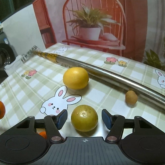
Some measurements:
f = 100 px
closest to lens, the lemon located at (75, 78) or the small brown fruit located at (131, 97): the small brown fruit
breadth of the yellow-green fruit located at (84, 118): 1.8 in
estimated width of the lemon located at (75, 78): 2.4 in
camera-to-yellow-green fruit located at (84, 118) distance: 5.6 in
